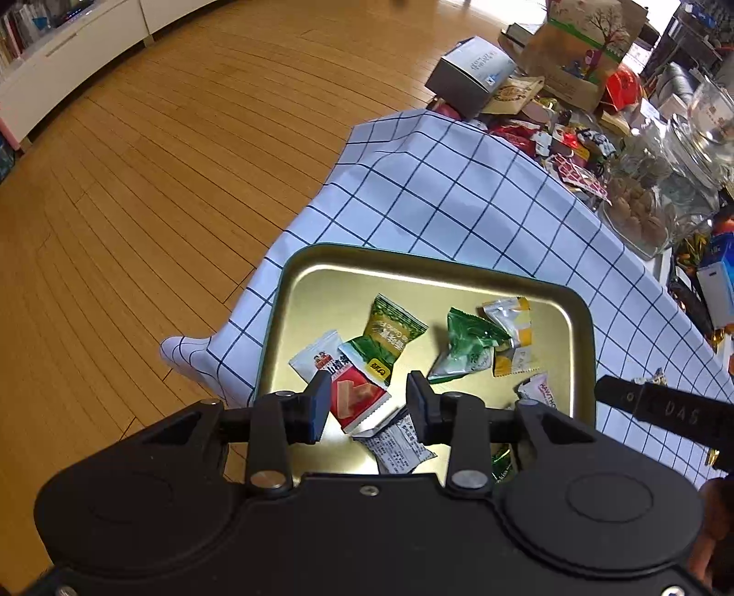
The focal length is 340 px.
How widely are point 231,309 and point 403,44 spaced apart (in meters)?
1.108

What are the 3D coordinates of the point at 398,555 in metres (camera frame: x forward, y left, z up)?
(0.042, -0.004, -0.040)

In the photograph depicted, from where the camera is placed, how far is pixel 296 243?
328 millimetres

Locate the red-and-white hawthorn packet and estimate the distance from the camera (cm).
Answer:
(353, 394), 27.1 cm

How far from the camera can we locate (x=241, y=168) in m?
0.724

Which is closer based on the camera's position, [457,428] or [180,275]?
[457,428]

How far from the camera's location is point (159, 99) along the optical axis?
32.06 inches

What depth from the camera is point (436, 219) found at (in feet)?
1.101

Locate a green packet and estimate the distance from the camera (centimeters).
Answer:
(390,337), 28.1 centimeters

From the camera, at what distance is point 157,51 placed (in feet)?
3.077

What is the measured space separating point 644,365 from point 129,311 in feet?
2.886

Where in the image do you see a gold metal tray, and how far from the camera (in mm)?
(413, 262), 313 mm

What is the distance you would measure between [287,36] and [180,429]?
138.6 cm

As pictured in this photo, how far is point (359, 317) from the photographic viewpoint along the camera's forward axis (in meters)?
0.309

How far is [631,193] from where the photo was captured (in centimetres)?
32.5

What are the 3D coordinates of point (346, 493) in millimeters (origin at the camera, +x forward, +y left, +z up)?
(57, 5, -37)

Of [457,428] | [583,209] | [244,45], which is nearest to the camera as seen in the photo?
[457,428]

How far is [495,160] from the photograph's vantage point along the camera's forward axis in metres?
0.322

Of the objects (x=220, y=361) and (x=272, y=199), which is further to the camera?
(x=272, y=199)

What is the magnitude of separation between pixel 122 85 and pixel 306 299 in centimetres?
132.5
